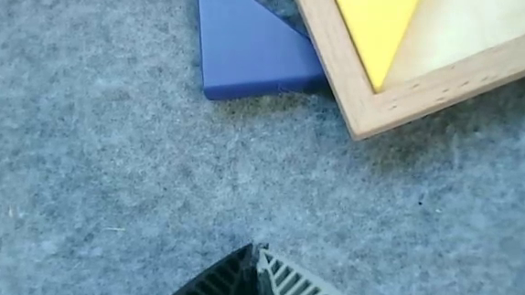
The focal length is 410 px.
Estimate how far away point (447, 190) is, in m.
0.125
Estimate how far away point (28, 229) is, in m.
0.151
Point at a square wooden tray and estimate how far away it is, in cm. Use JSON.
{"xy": [482, 31], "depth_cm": 11.7}
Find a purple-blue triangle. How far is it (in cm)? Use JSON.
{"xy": [254, 54], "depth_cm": 12.8}
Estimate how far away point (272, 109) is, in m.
0.136
